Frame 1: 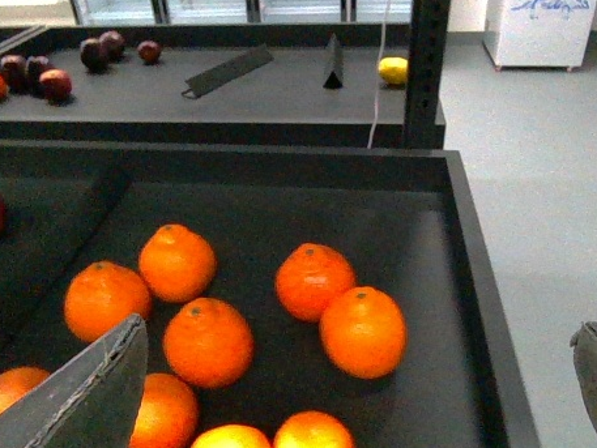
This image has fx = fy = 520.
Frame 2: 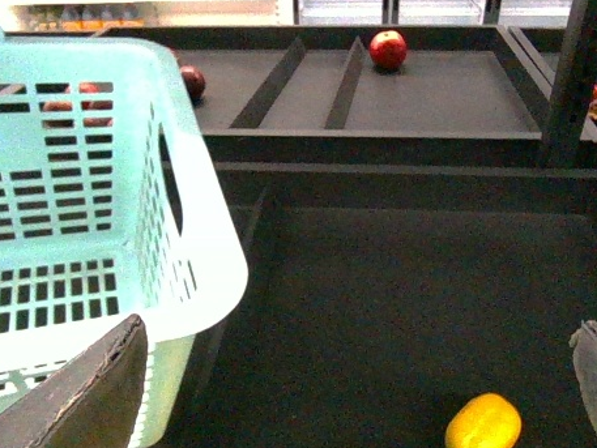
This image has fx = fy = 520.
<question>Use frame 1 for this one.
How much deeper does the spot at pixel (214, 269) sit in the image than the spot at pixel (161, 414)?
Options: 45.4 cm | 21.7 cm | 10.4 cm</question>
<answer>21.7 cm</answer>
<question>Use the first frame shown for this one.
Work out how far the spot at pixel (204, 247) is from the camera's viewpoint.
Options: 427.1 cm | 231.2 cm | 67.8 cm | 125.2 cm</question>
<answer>67.8 cm</answer>
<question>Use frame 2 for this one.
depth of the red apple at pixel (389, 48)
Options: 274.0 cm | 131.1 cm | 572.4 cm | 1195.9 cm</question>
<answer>131.1 cm</answer>
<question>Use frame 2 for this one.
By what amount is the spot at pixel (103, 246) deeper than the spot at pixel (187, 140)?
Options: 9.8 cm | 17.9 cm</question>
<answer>17.9 cm</answer>
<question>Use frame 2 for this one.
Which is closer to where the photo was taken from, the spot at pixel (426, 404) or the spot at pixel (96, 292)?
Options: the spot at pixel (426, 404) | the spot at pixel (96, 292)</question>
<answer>the spot at pixel (96, 292)</answer>
